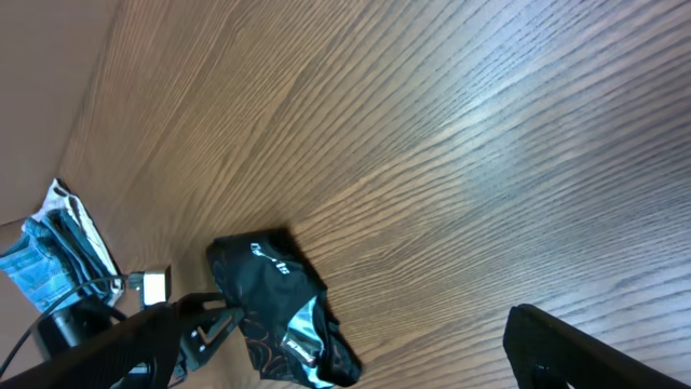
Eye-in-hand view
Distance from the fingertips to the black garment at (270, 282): 0.342 metres.
